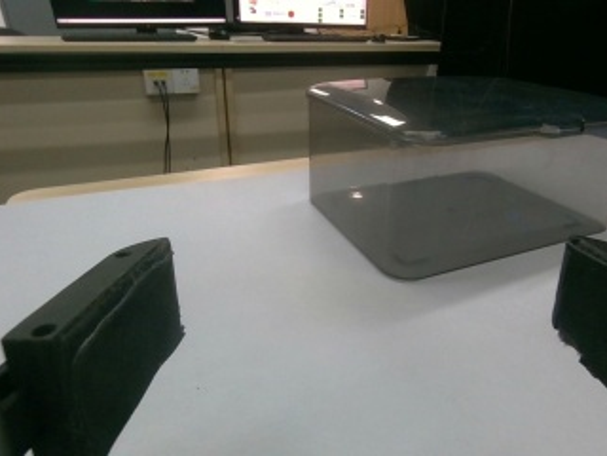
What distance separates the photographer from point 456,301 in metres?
0.25

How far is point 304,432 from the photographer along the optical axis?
17.6cm

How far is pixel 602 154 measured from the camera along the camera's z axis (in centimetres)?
28.8

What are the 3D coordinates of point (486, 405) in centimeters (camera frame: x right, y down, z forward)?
(8.5, 8.2, 18.5)

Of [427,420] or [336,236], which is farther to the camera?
[336,236]

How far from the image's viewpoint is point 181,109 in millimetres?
1423

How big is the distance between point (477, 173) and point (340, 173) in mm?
102

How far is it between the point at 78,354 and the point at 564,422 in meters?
0.20

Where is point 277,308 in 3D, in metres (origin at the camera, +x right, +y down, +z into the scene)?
(-0.015, 0.049, 0.250)

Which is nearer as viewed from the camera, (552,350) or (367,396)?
(367,396)

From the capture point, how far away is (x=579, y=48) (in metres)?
1.29

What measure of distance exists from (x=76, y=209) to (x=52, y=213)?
19mm

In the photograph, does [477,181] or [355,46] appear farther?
[355,46]

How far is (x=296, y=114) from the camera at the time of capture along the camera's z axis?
5.339 feet

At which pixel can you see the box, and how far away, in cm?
(467,171), 24.8 cm

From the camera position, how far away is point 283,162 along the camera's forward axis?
0.55 m

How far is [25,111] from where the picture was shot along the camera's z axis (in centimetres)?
125.2

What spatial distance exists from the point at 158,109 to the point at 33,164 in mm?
416
